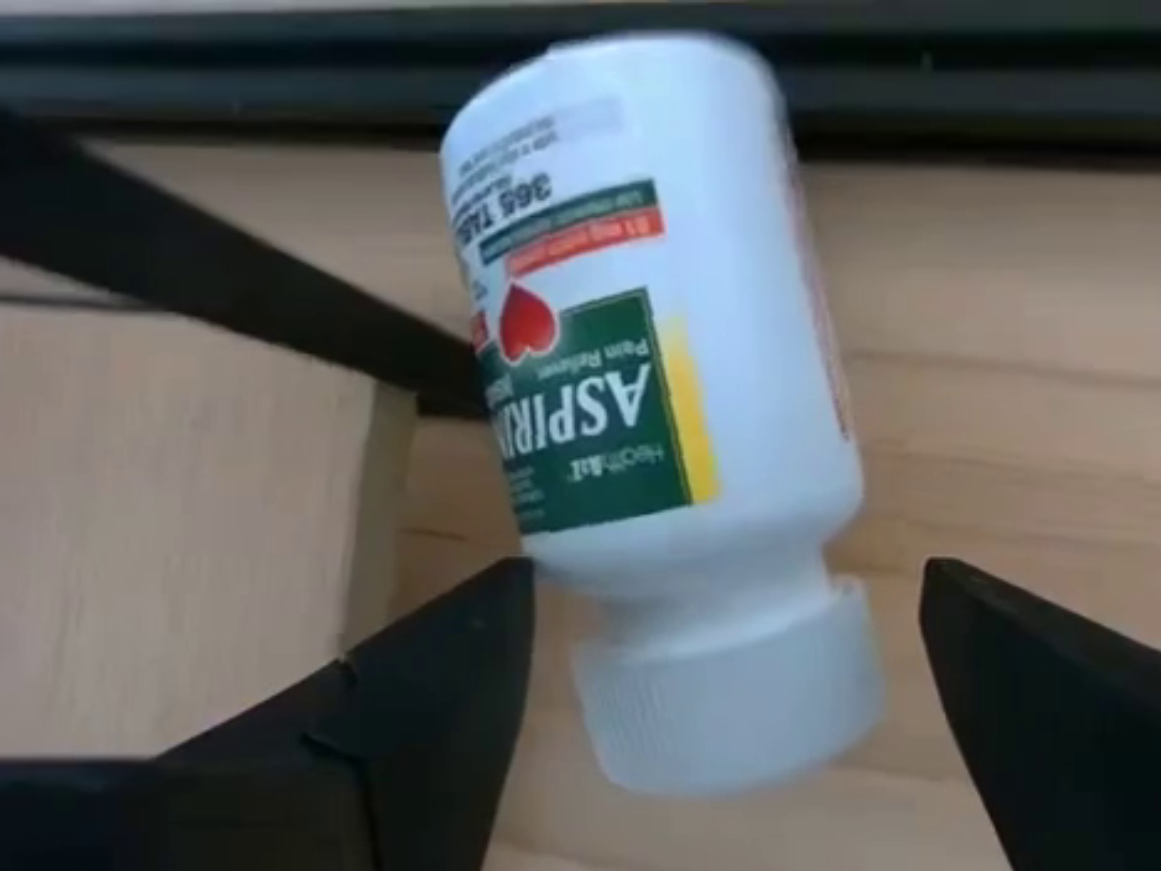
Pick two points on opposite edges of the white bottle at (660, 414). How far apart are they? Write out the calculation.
Physical span ≈ 4.5 cm
Endpoints: (502, 449), (841, 376)
Apparent span = √((841 - 502)² + (449 - 376)²) = 347 px
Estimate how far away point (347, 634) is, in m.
0.115
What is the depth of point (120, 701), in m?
0.121
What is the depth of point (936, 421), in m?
0.139
